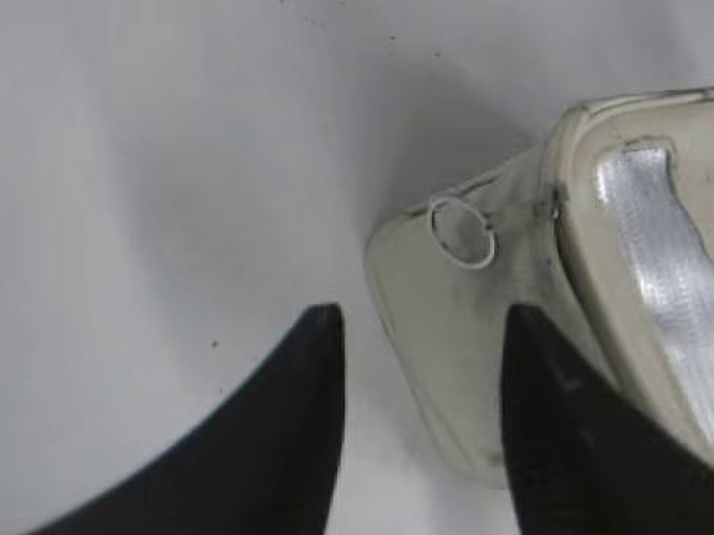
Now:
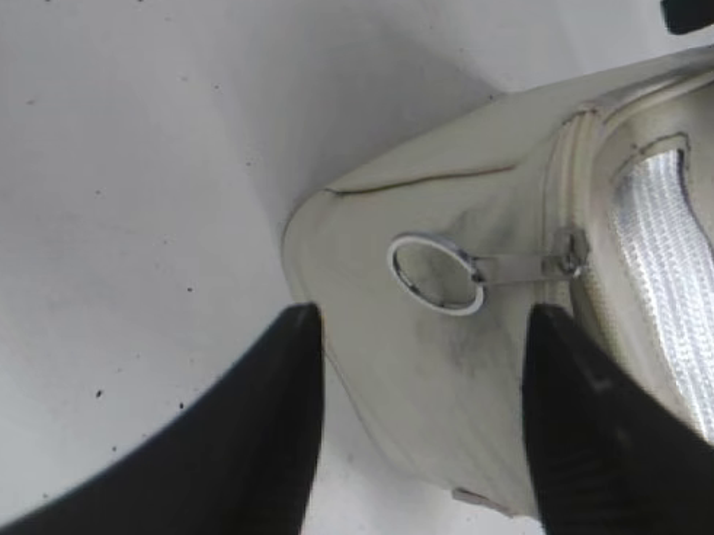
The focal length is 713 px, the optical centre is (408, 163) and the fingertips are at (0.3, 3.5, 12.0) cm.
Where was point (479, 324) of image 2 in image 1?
[495, 274]
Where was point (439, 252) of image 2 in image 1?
[464, 212]
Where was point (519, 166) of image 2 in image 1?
[529, 151]
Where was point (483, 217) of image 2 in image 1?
[501, 186]
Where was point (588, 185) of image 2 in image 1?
[572, 153]
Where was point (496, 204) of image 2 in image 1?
[511, 173]
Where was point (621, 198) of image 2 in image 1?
[607, 175]
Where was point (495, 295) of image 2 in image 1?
[504, 245]
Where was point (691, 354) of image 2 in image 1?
[675, 315]
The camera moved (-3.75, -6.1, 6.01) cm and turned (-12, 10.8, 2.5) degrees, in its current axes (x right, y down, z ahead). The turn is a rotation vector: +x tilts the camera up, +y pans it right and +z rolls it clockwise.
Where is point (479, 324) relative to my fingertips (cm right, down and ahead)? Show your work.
Match in image 1: (495, 274)
Lens distortion: small
Without the rotation = (495, 274) rotated by (12, -10.8, -2.5) degrees = (361, 122)
Disparity in y = 122 - 324 = -202 px
Pixels from centre = 122 - 163 = -41 px
Depth = (focal length * move down - pixels from centre * move ahead) / disparity = (713 * (-6.1) - (-41) * 6.01) / (-202) = (-4349.3 - (-246.41)) / (-202) = -4102.89 / (-202) = 20.3 cm
Right of the camera = (x - centre x) * depth / focal length = (479 - 408) * 20.3 / 713 = 2.0 cm
Down from the camera = (y - centre y) * depth / focal length = (324 - 163) * 20.3 / 713 = 4.6 cm
Offset = (right, down, depth) - fingertips = (2.0, 4.6, 20.3) - (0.3, 3.5, 12.0) = (1.7, 1.1, 8.3) cm
Is that point where the fingertips would close? no
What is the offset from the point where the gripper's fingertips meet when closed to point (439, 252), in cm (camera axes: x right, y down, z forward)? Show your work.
Match in image 1: (464, 212)
Lens distortion: small
Without the rotation = (464, 212) rotated by (12, -10.8, -2.5) degrees = (327, 62)
Disparity in y = 62 - 252 = -190 px
Pixels from centre = 62 - 163 = -101 px
Depth = (focal length * move down - pixels from centre * move ahead) / disparity = (713 * (-6.1) - (-101) * 6.01) / (-190) = (-4349.3 - (-607.01)) / (-190) = -3742.29 / (-190) = 19.7 cm
Right of the camera = (x - centre x) * depth / focal length = (439 - 408) * 19.7 / 713 = 0.9 cm
Down from the camera = (y - centre y) * depth / focal length = (252 - 163) * 19.7 / 713 = 2.5 cm
Offset = (right, down, depth) - fingertips = (0.9, 2.5, 19.7) - (0.3, 3.5, 12.0) = (0.6, -1.0, 7.7) cm
Is that point where the fingertips would close? no
